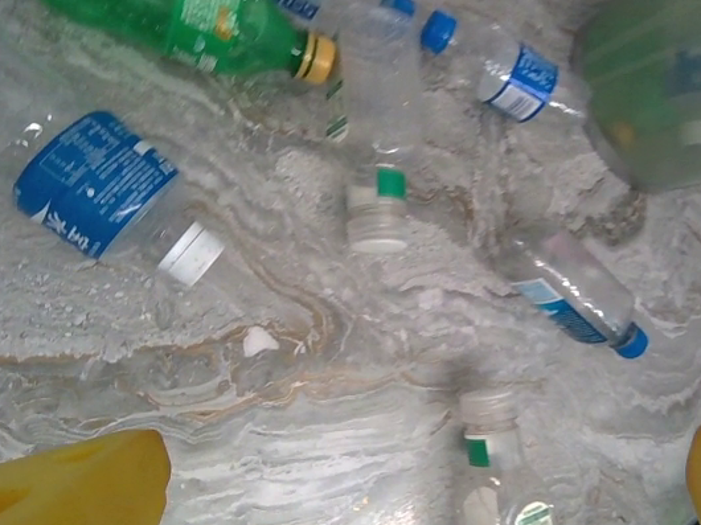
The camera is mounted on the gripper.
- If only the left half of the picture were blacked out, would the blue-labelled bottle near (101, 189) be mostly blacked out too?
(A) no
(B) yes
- (B) yes
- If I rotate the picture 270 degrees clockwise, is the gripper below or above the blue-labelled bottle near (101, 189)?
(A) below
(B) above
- (B) above
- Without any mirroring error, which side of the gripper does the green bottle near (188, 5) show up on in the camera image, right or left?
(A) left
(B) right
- (A) left
